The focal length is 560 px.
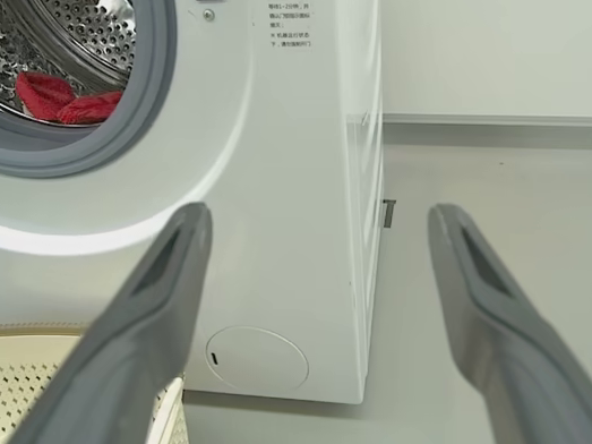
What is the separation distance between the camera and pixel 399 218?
2.897 ft

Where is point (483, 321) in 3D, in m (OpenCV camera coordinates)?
(0.026, 0.014, 0.079)

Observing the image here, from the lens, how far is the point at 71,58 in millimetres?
776

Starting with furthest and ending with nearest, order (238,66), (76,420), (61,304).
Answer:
1. (61,304)
2. (238,66)
3. (76,420)

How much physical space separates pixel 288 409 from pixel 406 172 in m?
0.518

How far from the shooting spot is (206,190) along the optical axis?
444 millimetres

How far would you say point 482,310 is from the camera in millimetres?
80

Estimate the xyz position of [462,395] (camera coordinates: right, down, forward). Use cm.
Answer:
(17.6, 18.3, 60.7)

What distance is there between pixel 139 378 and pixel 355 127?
1.279 ft

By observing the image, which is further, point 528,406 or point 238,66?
point 238,66

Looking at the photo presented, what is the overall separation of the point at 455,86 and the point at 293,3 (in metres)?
0.686

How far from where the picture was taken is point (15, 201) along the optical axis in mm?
511

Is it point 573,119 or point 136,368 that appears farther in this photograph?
point 573,119

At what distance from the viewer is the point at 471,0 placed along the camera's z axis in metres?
0.862

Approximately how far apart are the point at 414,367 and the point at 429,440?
0.295ft

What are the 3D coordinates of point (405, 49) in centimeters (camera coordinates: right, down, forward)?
(18.9, -29.6, 93.3)

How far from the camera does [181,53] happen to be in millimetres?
397

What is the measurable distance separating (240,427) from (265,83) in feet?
1.242

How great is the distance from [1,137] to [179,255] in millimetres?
490

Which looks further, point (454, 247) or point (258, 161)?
point (258, 161)

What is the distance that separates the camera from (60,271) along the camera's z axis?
1.734ft

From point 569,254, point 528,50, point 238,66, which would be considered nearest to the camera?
point 238,66

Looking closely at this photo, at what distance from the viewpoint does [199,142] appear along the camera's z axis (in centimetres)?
43.8
